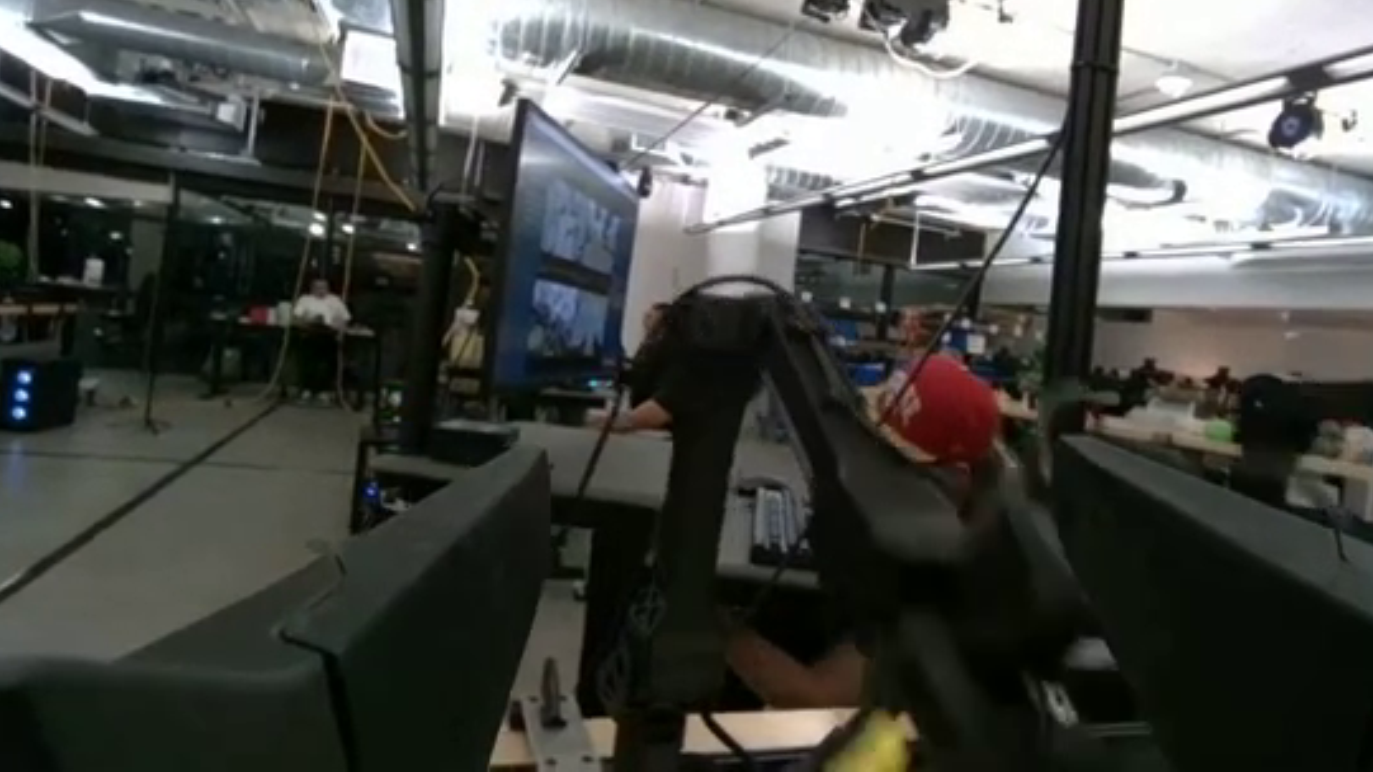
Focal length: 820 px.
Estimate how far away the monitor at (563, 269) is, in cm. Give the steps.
Physical size ~ 41.3 cm
Edge pixels: (550, 385), (578, 140)
Size in pixels = sqrt((578 - 550)**2 + (385 - 140)**2) = 247 px
Distance = focal length * physical size / size in pixels = 820 * 41.3 / 247 = 137.1 cm
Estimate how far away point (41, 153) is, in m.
5.78
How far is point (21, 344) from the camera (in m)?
5.75
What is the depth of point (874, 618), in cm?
39.0
